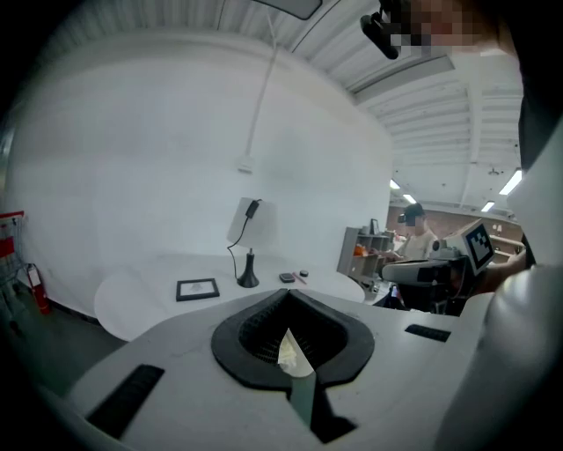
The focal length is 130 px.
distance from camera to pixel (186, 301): 14 inches.
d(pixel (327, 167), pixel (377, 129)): 49 inches.
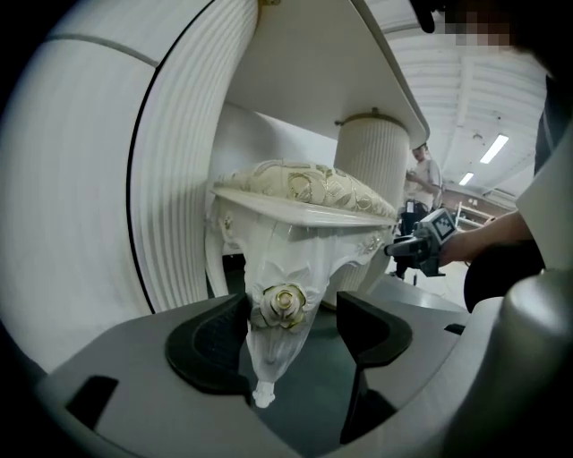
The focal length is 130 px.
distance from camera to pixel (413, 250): 10 inches.
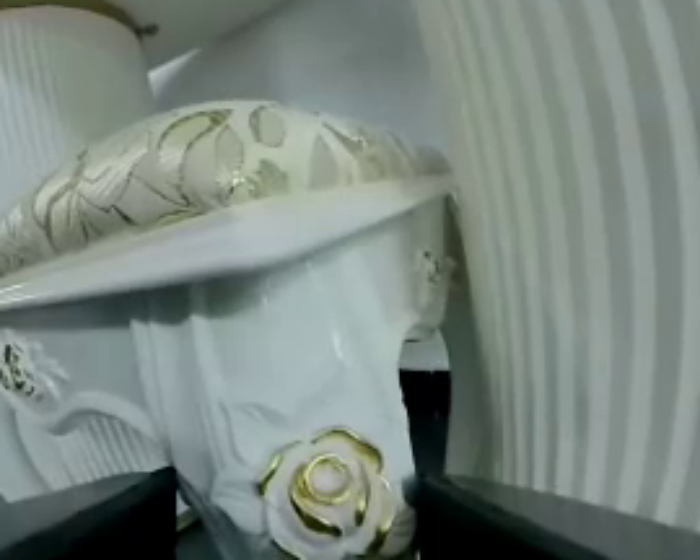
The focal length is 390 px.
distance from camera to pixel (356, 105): 22 inches.
